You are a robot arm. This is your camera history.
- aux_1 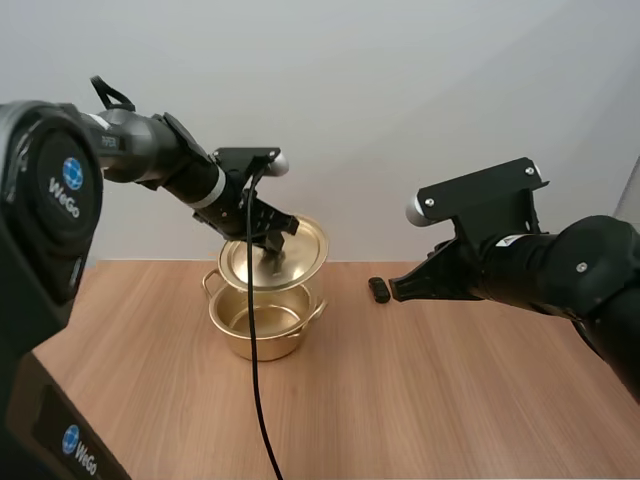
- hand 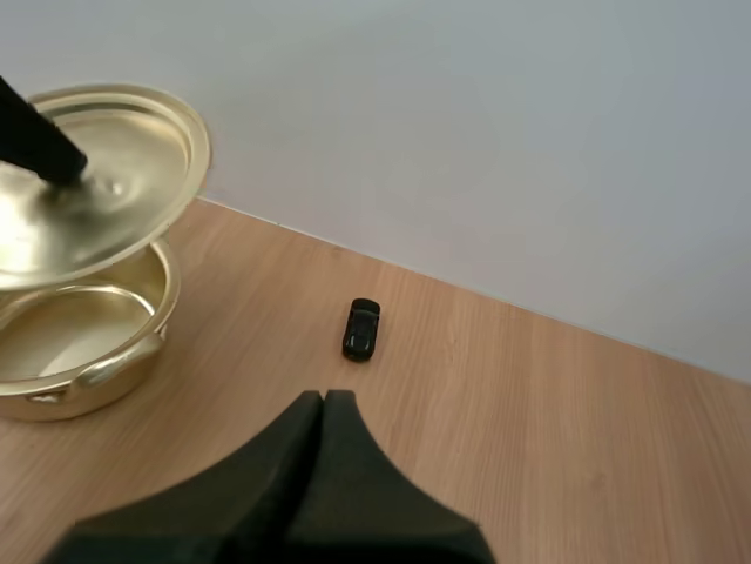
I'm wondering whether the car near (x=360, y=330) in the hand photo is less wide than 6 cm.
Yes.

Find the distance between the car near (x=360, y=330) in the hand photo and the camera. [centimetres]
39.3 cm.

